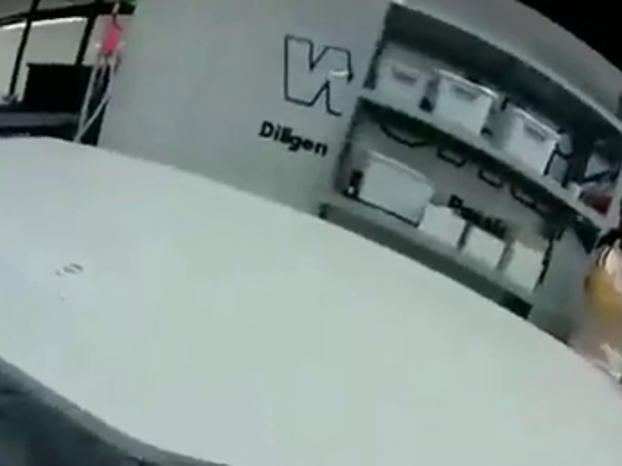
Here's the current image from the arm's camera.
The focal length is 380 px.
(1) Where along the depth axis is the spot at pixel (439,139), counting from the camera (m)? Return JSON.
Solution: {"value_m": 2.333}
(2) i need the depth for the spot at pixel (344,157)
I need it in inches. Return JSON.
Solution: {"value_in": 95.8}
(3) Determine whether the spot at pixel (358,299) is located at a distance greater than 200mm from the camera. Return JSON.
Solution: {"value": true}
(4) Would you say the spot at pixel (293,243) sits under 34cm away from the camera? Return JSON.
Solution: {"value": false}
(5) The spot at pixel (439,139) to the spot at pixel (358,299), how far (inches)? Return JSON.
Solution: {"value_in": 86.0}
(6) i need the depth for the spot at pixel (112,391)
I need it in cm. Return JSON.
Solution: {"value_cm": 15.4}
